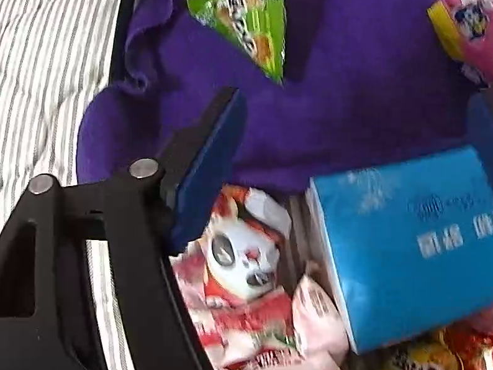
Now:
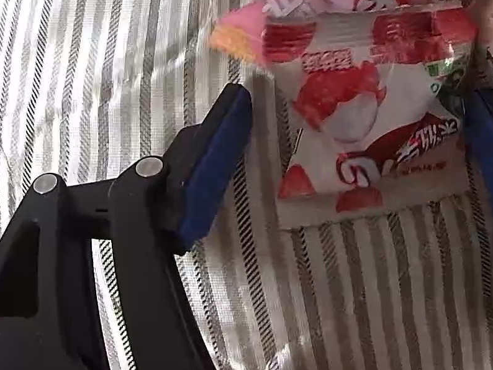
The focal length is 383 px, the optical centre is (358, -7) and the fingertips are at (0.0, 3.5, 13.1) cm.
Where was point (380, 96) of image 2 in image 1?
[225, 344]
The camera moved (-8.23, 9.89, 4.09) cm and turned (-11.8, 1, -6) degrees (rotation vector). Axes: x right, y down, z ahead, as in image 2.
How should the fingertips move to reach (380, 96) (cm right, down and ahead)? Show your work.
In image 1: (225, 344)
Lens distortion: too large to triangulate
Estimated depth ≈ 9.5 cm
Right of the camera = (x - centre x) · depth / focal length = (380 - 358) · 9.5 / 383 = 0.5 cm
Down from the camera = (y - centre y) · depth / focal length = (96 - (-7)) · 9.5 / 383 = 2.6 cm
From the fingertips = (right, down, depth) - fingertips = (0.5, 2.6, 9.5) - (0.0, 3.5, 13.1) = (0.5, -0.9, -3.6) cm
Would the fingertips close on that exact spot? maybe
